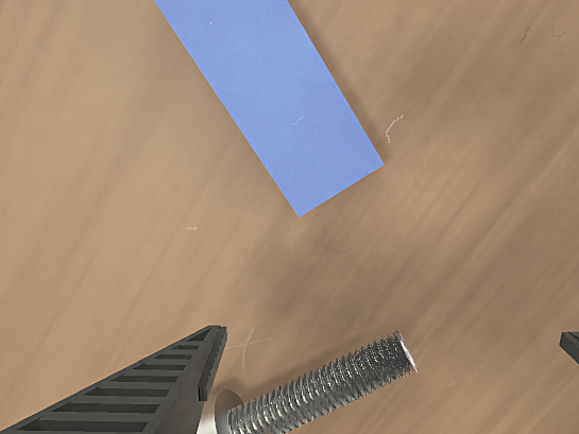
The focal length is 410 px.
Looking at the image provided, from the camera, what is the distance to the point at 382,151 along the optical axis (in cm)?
13.9

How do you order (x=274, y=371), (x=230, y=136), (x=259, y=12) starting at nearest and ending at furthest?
(x=259, y=12), (x=230, y=136), (x=274, y=371)

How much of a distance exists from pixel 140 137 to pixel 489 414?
0.173 meters

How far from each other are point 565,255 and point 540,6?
8.6 cm

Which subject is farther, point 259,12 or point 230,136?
point 230,136

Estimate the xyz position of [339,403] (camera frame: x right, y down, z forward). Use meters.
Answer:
(0.017, 0.064, 0.142)

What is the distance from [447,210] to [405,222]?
1.6cm

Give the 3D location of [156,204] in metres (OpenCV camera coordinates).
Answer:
(-0.047, -0.005, 0.146)

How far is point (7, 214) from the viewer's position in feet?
0.486

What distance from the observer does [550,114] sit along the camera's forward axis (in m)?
0.135

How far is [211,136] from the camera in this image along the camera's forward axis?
13.9cm

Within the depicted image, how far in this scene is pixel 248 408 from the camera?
14.8cm

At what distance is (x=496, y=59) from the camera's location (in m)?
0.131

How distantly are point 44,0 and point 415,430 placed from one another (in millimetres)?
206

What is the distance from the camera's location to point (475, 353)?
0.523 ft

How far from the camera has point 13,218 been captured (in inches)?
5.85
